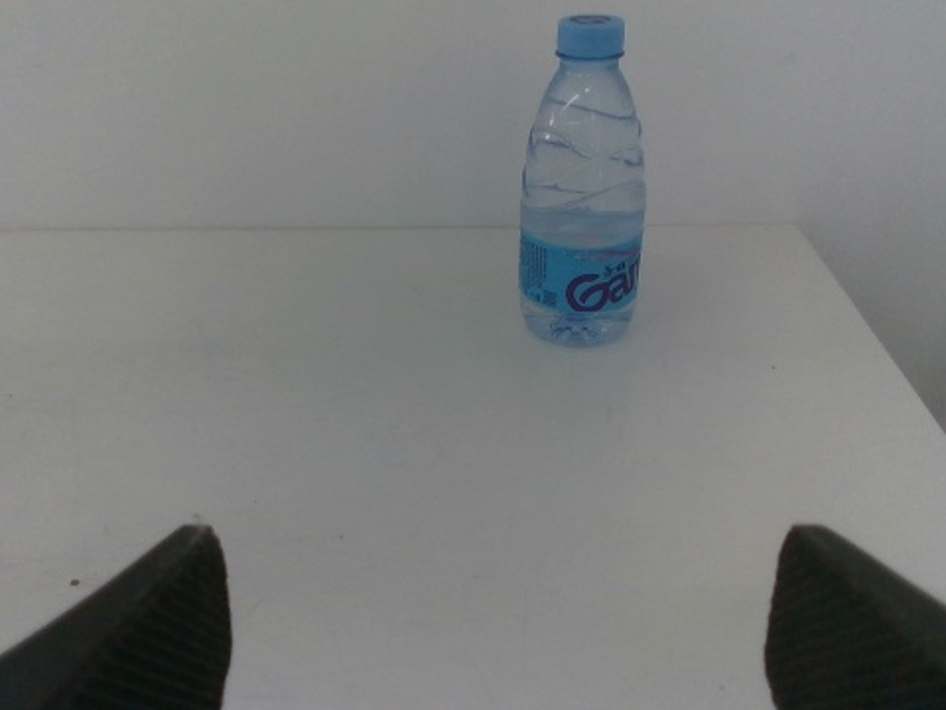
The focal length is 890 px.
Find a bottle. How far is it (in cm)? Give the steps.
Pixel: (582, 206)
Opposite edges: (523, 179), (644, 182)
Span in the image = sqrt((644 - 523)^2 + (182 - 179)^2) = 121 px
Real span: about 6.0 cm
Distance = focal length * real span / span in the image = 890 * 6.0 / 121 = 44.1 cm
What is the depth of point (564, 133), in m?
0.434
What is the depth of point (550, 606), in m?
0.325
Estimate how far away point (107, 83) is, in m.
0.581
